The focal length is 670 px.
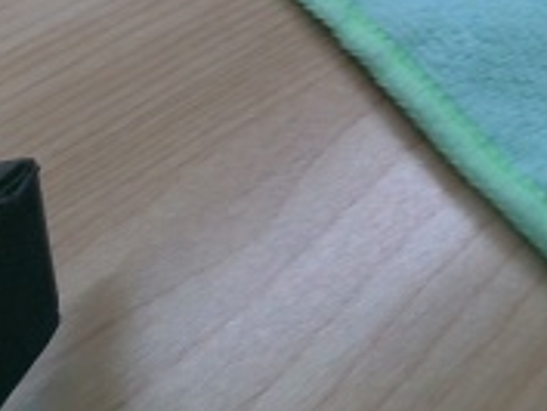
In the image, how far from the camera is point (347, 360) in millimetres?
106

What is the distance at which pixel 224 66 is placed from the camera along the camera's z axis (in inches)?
5.13

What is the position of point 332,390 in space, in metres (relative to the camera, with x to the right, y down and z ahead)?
(0.009, 0.029, 0.104)

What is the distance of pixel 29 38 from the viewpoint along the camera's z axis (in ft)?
0.44

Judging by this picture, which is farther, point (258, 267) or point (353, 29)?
point (353, 29)

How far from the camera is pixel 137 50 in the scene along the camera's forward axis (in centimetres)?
13.2

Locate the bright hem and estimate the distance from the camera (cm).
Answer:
(486, 159), 11.9 cm

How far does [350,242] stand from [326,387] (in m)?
0.03

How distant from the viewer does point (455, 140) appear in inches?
4.77

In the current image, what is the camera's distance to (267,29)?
0.13m

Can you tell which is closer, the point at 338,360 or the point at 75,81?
the point at 338,360

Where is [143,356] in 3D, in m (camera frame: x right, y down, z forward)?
(-0.020, 0.024, 0.107)

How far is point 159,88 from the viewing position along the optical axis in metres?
0.13

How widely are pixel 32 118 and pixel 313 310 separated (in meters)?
0.06

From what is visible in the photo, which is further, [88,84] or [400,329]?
[88,84]

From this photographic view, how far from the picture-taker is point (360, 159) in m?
0.12

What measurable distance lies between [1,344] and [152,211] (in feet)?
0.14

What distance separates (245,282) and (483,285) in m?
0.04
